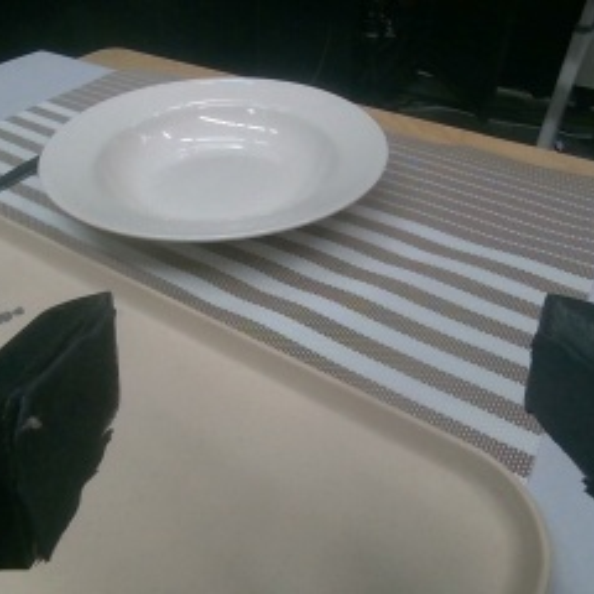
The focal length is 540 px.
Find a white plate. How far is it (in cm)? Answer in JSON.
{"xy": [214, 159], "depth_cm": 37.7}
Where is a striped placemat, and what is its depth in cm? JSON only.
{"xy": [394, 290], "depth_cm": 28.2}
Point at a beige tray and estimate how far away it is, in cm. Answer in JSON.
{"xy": [275, 488], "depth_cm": 19.8}
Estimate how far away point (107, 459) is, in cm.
20.9
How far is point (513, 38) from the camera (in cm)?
156.8
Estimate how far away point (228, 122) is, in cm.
39.6
